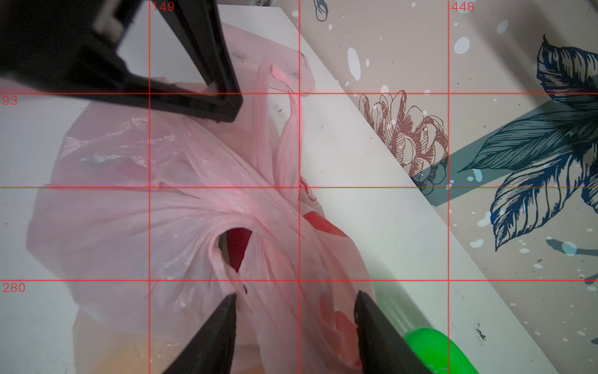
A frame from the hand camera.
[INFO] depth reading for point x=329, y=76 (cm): 50.0
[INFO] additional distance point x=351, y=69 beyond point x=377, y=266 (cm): 15.4
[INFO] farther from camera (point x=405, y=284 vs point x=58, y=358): point x=405, y=284
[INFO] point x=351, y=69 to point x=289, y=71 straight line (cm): 19.1
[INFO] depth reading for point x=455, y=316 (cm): 38.3
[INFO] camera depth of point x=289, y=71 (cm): 37.8
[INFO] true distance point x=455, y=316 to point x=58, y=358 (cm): 52.8
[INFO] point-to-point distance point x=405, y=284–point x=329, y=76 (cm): 43.7
